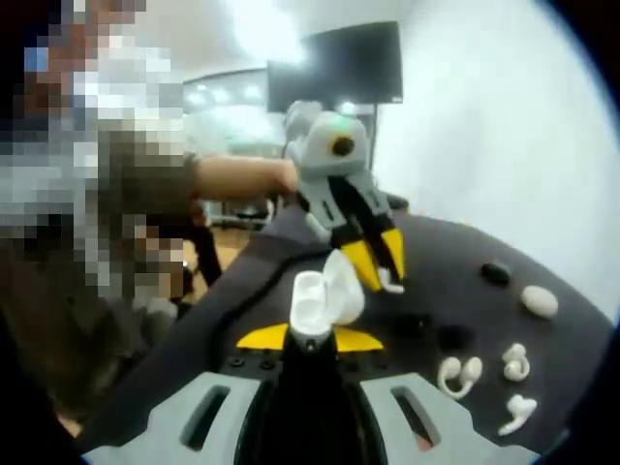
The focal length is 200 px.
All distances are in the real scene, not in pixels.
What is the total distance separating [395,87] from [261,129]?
219.6 cm

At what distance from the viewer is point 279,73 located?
0.744 metres

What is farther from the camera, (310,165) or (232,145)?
(232,145)

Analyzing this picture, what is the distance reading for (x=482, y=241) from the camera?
0.410 metres

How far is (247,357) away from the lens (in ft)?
0.237

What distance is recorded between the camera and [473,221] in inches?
24.80

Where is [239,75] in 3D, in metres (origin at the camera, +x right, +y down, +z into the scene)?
(-0.963, -2.162, 2.068)

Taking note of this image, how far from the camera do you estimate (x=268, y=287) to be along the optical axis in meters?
0.168

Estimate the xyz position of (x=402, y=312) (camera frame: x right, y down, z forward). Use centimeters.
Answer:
(7.4, 6.3, 14.4)

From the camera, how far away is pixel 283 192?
0.297 m

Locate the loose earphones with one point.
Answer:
(472,369)

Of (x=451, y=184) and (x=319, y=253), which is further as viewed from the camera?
(x=451, y=184)

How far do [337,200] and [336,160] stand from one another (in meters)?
0.045

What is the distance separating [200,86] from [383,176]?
281.4 cm

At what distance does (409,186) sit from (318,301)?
1.395 metres

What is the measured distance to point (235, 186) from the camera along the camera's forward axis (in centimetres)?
29.0

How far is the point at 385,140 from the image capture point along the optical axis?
1764mm

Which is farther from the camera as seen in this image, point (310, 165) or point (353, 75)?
point (353, 75)
